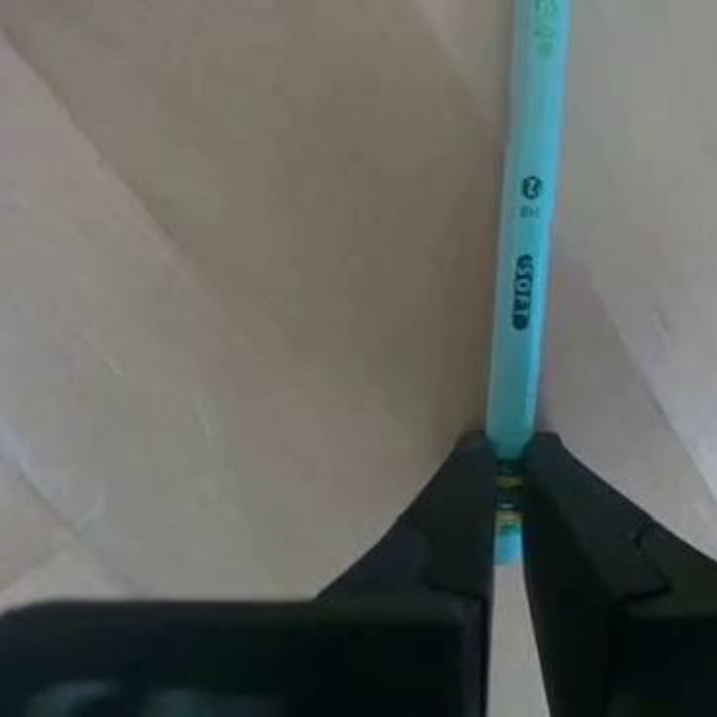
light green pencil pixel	(526,220)
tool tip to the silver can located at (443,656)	Silver can not visible
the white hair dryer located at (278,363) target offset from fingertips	No white hair dryer in this image
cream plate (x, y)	Not in view
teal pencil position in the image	(512,407)
